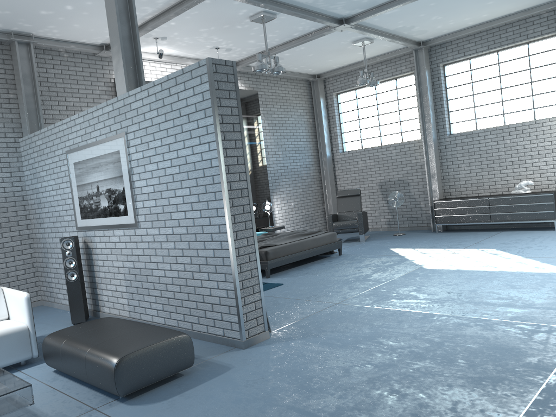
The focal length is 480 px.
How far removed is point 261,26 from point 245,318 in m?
5.44

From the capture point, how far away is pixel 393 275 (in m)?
6.40

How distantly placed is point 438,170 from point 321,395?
8.01 metres

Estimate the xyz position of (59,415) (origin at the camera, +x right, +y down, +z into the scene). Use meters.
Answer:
(-1.47, 1.39, 3.25)

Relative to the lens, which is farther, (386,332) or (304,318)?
(304,318)

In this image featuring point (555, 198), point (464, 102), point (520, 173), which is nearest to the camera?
point (555, 198)

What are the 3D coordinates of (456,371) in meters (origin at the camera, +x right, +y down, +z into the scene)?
(1.19, 1.08, 3.20)

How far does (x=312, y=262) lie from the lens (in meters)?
8.20

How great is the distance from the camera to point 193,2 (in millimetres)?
6313

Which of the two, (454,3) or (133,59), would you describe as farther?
(454,3)

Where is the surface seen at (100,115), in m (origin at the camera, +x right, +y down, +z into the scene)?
(-1.98, -1.04, 5.39)

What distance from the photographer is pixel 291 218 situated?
11415 millimetres

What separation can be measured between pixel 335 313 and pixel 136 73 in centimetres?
332

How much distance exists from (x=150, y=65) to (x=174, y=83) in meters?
4.88

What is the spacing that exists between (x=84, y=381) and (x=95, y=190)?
103 inches

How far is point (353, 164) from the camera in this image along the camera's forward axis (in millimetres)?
11863

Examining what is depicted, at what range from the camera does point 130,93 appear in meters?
4.92

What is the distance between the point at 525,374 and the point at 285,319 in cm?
240

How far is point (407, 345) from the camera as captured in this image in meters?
3.78

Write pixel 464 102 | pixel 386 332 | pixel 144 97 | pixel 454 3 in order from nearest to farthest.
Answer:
1. pixel 386 332
2. pixel 144 97
3. pixel 454 3
4. pixel 464 102

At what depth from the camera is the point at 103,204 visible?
18.2ft

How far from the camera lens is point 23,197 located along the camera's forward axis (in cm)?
713

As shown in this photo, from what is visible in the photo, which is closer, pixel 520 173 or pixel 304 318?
pixel 304 318
